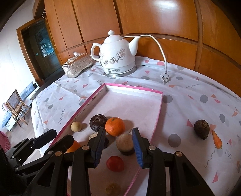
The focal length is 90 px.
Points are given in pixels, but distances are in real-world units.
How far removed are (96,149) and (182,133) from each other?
0.18 meters

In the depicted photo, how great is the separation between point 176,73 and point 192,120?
0.23 meters

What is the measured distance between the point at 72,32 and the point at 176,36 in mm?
816

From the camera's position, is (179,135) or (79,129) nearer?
(179,135)

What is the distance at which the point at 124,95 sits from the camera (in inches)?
10.93

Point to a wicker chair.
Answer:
[16,104]

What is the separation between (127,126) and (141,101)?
8.1 cm

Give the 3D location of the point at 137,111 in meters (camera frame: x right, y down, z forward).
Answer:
(0.048, 0.014, 0.227)

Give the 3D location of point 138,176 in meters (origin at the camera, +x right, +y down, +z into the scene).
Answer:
(0.035, 0.124, 0.125)

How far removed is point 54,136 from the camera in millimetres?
138

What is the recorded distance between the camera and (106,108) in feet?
0.83

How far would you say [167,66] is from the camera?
330 mm

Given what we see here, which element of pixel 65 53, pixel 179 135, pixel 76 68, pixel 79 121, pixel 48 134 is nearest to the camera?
pixel 48 134

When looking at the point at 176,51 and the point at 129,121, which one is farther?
the point at 176,51

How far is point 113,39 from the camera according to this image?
296 mm

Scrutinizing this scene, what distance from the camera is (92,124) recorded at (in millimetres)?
194

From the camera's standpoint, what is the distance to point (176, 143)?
150 millimetres

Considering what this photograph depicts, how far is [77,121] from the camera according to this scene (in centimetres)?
21.0
